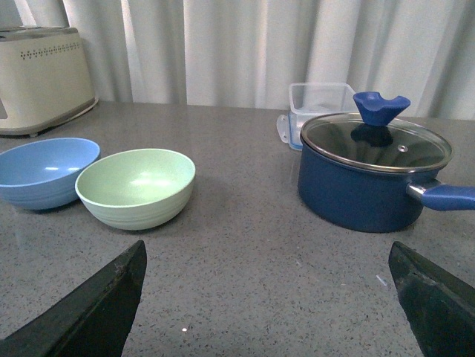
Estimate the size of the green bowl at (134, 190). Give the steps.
Physical span ≈ 12.9 cm
Edges: (76, 189), (192, 189)
Span in pixels = 192 − 76 = 116 px
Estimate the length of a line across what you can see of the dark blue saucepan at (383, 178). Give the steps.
Physical span ≈ 17.0 cm
Edges: (360, 93), (397, 230)
Span in pixels = √((397 − 360)² + (230 − 93)²) = 142 px
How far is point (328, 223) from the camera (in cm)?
36.4
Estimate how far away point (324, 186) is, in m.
0.348
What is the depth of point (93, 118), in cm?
69.5
